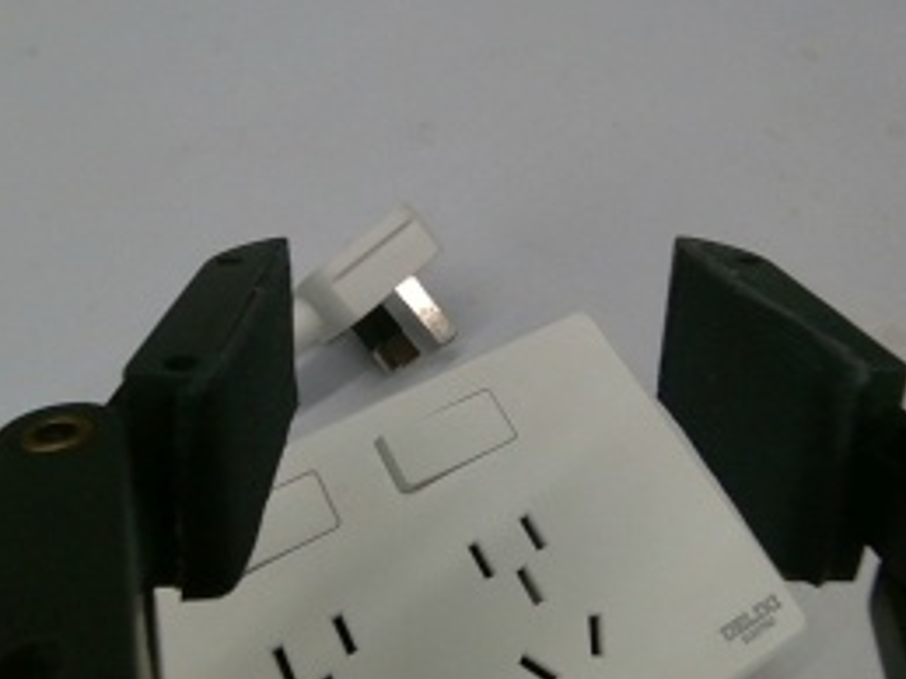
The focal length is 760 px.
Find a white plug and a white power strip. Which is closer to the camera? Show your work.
White plug: pixel (344, 295), depth ≈ 18.1 cm
White power strip: pixel (508, 561), depth ≈ 15.8 cm
Compare the depths: 15.8 < 18.1
Closer to the camera: white power strip
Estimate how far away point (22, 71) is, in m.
0.259
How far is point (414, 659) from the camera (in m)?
0.147
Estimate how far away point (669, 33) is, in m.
0.286
